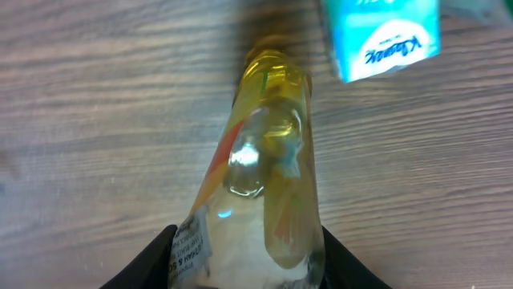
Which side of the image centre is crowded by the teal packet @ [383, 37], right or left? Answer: right
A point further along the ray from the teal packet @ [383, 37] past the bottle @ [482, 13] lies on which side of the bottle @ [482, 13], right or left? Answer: right
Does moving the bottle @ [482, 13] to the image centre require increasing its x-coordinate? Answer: no
